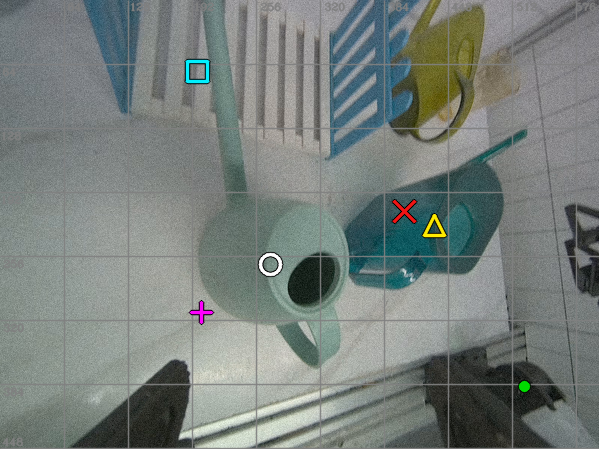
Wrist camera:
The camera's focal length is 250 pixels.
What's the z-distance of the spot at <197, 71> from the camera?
32.5 centimeters
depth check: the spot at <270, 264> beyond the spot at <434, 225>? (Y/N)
N
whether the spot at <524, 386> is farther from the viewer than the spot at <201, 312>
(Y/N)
Y
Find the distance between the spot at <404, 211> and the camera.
33.2 centimeters
